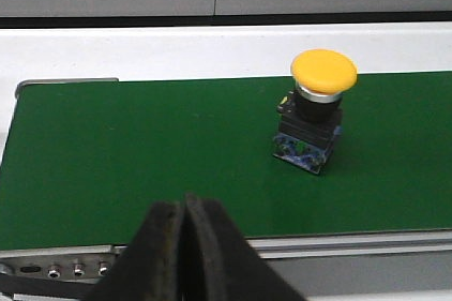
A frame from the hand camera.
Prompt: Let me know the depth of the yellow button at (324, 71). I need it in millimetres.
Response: Estimated at 314mm.

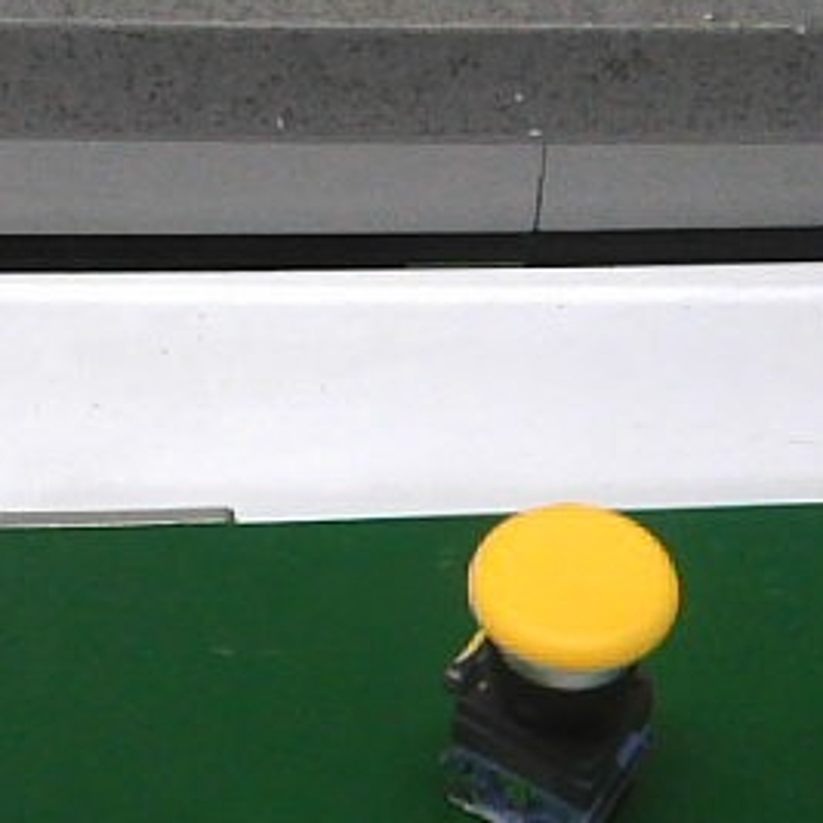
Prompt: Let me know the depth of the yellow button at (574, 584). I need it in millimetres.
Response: Estimated at 268mm.

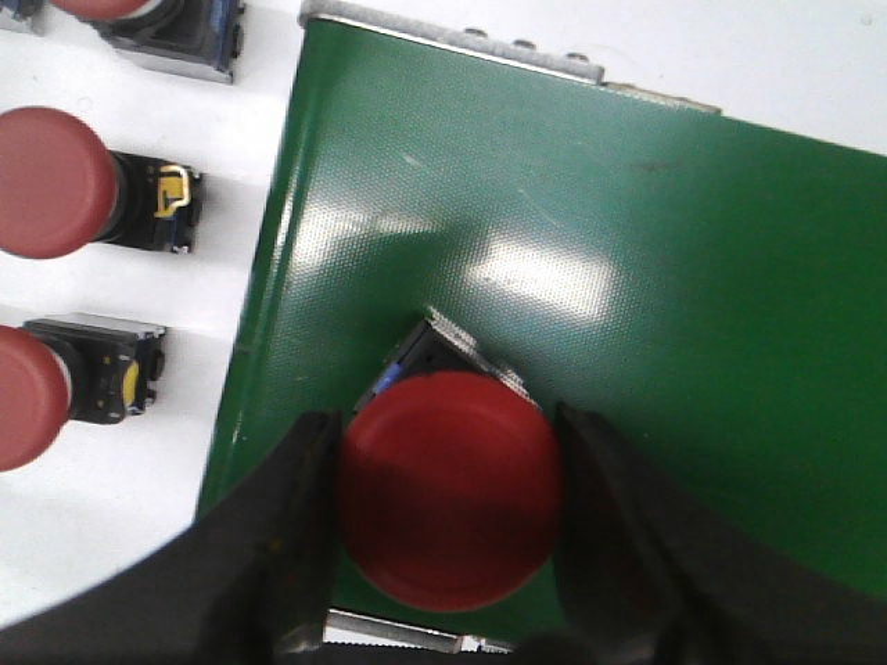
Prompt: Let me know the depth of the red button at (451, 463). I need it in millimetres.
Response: Estimated at 110mm.

